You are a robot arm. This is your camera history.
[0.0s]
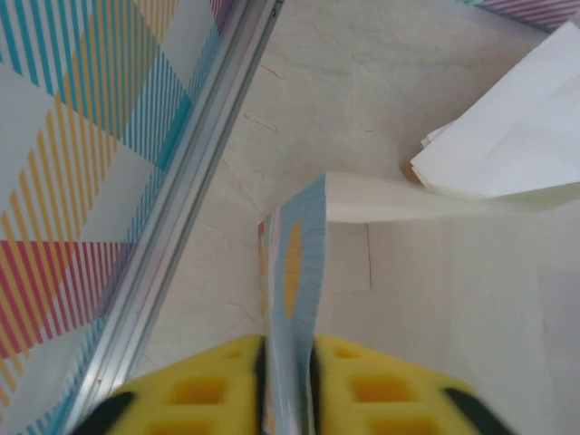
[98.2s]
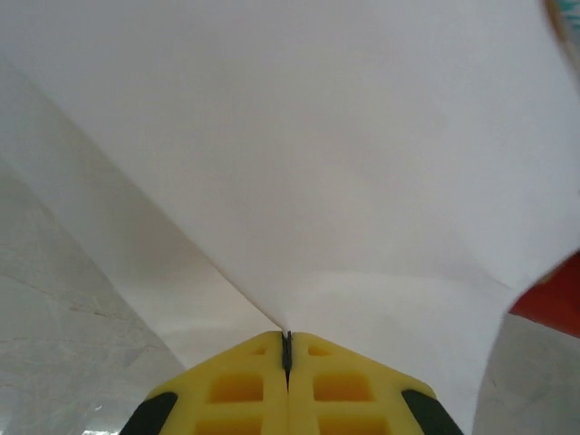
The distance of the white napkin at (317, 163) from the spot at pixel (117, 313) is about 5 inches.
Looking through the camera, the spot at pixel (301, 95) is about 7 inches away.
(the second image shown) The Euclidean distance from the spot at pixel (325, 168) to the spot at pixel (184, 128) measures 3 inches.
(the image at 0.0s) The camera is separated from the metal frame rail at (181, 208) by 15 inches.
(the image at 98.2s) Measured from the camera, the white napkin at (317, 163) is 7 inches away.
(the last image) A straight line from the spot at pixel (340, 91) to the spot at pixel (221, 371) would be 5 inches long.
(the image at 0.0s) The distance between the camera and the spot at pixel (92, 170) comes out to 10 inches.
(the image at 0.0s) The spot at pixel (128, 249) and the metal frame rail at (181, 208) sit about 3 inches from each other.
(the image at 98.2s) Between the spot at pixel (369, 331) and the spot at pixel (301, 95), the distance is 5 inches.
